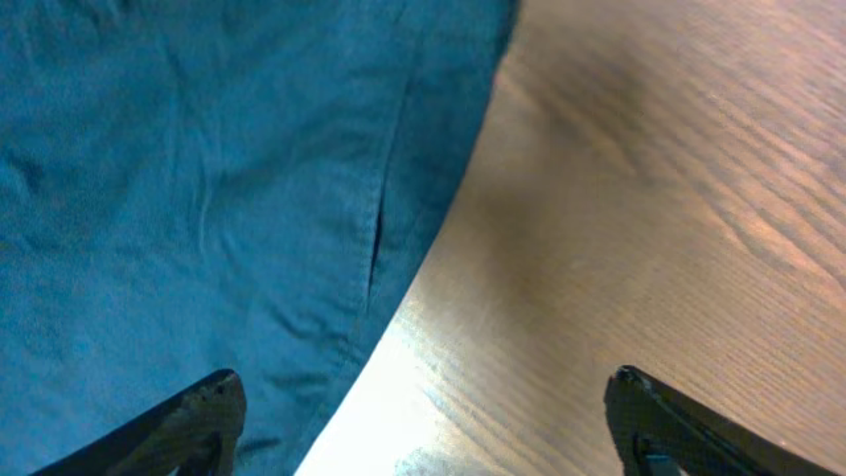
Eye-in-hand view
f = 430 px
Input: What's the approach-axis offset to the navy cloth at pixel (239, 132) from the fingertips? A rough figure will do. Tell me briefly.
Output: Roughly 18 cm ahead of the tips.
Input: Is the navy cloth left or right of the gripper, and by how much? A rough figure will do. Tell me briefly.
Output: 11 cm left to line up with the navy cloth.
